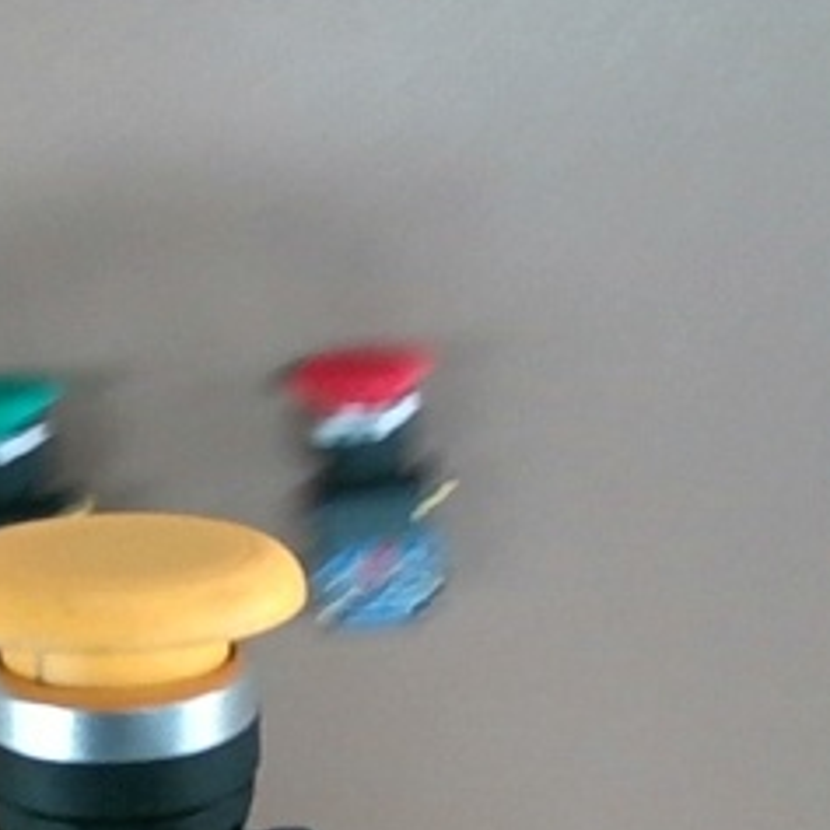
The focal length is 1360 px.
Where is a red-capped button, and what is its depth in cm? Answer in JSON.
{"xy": [362, 376], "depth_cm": 38.8}
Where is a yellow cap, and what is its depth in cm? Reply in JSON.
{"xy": [82, 600], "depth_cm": 13.8}
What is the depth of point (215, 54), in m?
0.38
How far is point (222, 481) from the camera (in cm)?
42.0
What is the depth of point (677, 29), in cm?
37.7
